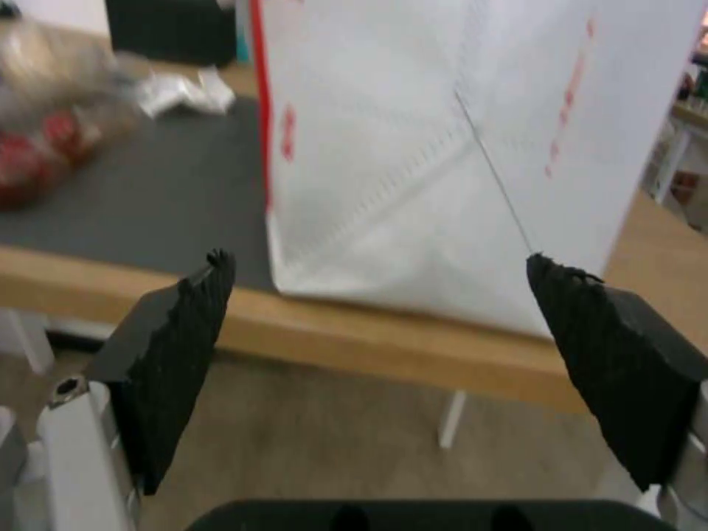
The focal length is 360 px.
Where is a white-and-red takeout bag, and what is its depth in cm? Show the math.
Pixel: (472, 147)
Endpoints: (270, 169), (642, 169)
Apparent size = 642 - 270 = 372 px
Actual size ≈ 21.4 cm
Distance from the camera = focal length × actual size / apparent size = 360 × 21.4 / 372 = 20.7 cm
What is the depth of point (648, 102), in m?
0.186
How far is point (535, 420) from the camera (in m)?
1.255
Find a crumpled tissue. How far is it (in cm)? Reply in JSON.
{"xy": [181, 92], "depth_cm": 48.7}
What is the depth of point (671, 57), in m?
0.180
